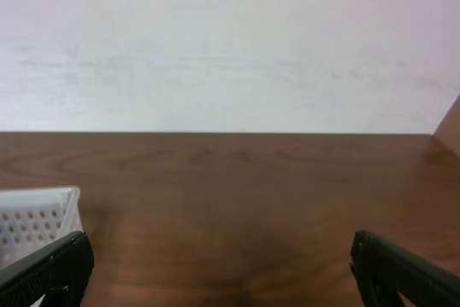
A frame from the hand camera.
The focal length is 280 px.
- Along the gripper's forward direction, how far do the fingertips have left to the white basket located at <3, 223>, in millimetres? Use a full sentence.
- The white basket located at <3, 223> lies ahead of the gripper tips, along the gripper axis, by 183 mm.
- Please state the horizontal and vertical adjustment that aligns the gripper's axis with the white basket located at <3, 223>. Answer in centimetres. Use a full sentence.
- In gripper coordinates, pointing the fingers straight at the white basket located at <3, 223> calls for a shift of 25.0 cm left and 13.7 cm down.
